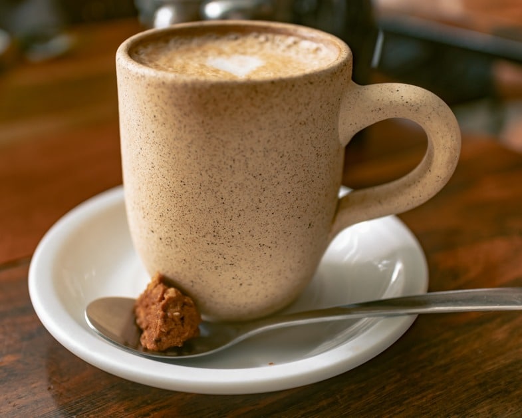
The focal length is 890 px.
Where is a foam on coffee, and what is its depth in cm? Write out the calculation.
Position in the image: (234, 54)
Endpoints: (130, 52), (336, 56)
Span in pixels = sqrt((336 - 130)^2 + (56 - 52)^2) = 206 px
Actual span: about 7.4 cm
Distance from the camera = focal length * actual span / span in pixels = 890 * 7.4 / 206 = 32.0 cm
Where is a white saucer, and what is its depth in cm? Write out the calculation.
Position in the image: (255, 360)
Endpoints: (32, 293), (414, 317)
Span in pixels = sqrt((414 - 32)^2 + (317 - 293)^2) = 383 px
Actual span: about 13.9 cm
Distance from the camera = focal length * actual span / span in pixels = 890 * 13.9 / 383 = 32.3 cm
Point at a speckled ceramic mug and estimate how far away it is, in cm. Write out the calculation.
Position in the image: (255, 156)
Endpoints: (124, 178), (457, 124)
Span in pixels = sqrt((457 - 124)^2 + (178 - 124)^2) = 337 px
Actual span: about 11.2 cm
Distance from the camera = focal length * actual span / span in pixels = 890 * 11.2 / 337 = 29.6 cm
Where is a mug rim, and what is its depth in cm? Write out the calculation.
Position in the image: (227, 27)
Endpoints: (116, 53), (349, 47)
Span in pixels = sqrt((349 - 116)^2 + (53 - 47)^2) = 233 px
Actual span: about 8.3 cm
Distance from the camera = focal length * actual span / span in pixels = 890 * 8.3 / 233 = 31.7 cm
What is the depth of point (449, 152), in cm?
30.1
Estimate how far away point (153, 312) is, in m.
0.302
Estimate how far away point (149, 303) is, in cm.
30.8
